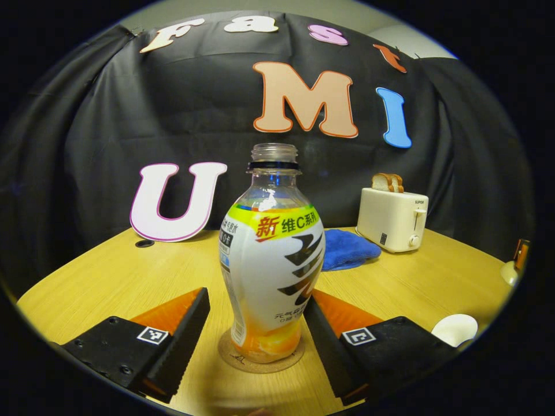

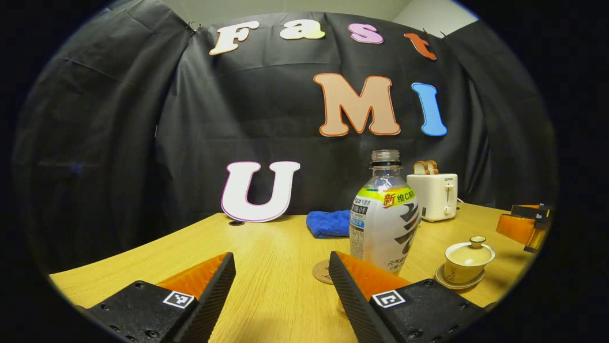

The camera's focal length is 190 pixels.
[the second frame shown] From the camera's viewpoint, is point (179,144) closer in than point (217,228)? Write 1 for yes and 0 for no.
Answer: 0
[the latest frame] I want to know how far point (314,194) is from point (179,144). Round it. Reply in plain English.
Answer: Best guess: 63 cm.
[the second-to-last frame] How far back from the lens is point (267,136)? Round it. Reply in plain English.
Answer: 53 cm from the camera.
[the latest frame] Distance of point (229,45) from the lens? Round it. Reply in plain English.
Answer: It's 70 cm away.
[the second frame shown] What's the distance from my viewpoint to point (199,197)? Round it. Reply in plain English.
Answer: That's 67 cm.
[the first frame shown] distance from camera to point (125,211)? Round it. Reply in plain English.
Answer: About 47 cm.
